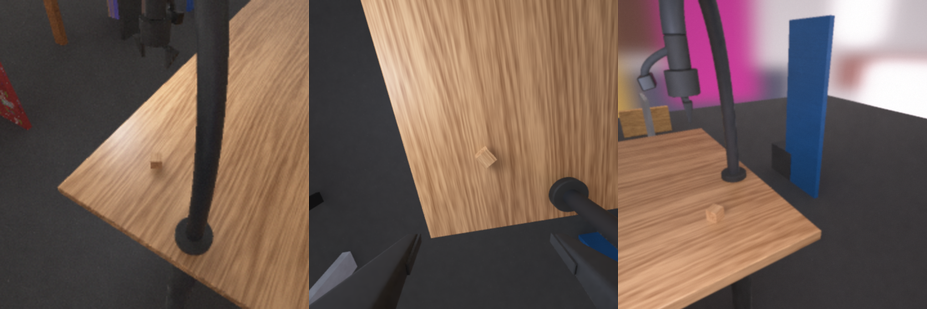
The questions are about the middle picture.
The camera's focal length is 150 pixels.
what is distance of the block seen at column 485, row 157 to the camera Answer: 339 mm.
So how far away from us is point column 436, row 263 in this picture? Answer: 1429 mm.
I need to know which is nearer the camera, point column 508, row 282 or point column 509, row 135. Answer: Point column 509, row 135.
I want to know how far point column 449, row 160 is from the camera. Answer: 376 mm.
Calculate the distance from point column 436, row 263 to the block seen at column 485, row 157. Answer: 1513 mm.
